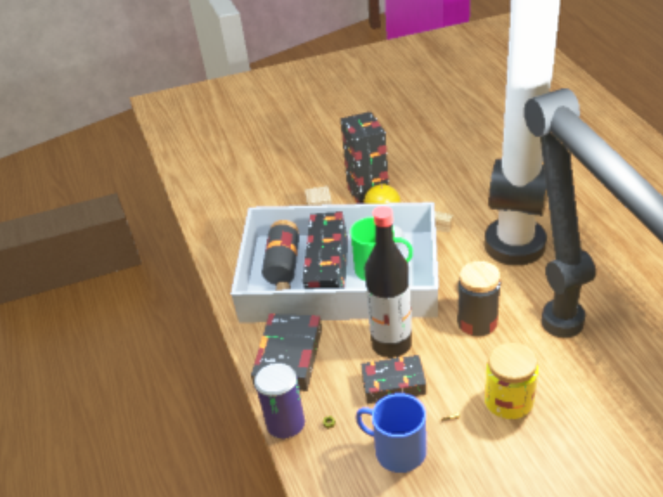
**What's the distance from my viewpoint to point x=459, y=26? Reply in plain English.**
2.42 m.

**Which is farther from the spot the photo was taken from, the jar at x=281, y=253 or the can at x=279, y=400? Reply in plain English.**
The jar.

**At what distance from the camera does point x=527, y=232 appear? Reply in plain English.**
Close to 1.57 m.

